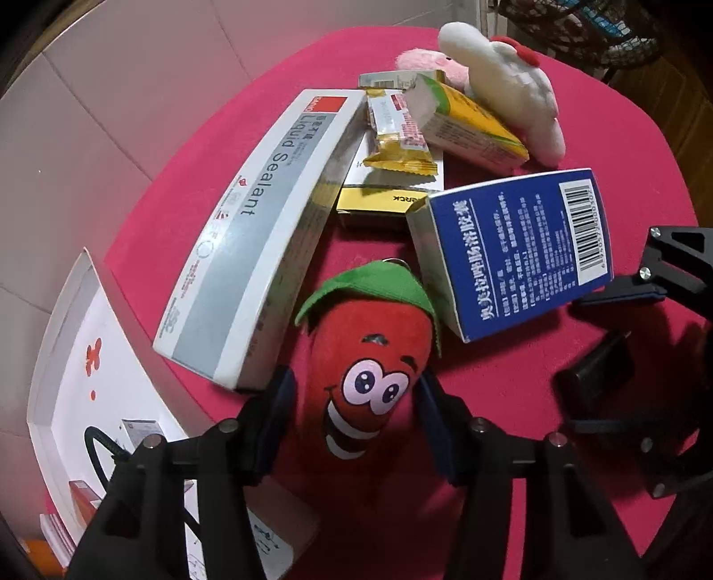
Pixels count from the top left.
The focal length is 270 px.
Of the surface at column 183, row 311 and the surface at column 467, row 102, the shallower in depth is the surface at column 183, row 311.
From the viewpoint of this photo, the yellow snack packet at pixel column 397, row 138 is 12.1 centimetres away.
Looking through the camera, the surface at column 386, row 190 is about 13.6 centimetres away.
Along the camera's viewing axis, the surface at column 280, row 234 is 9.7 centimetres out.
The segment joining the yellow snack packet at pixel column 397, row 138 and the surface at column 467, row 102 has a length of 5.7 centimetres.
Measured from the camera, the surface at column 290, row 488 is 11.4 centimetres away.
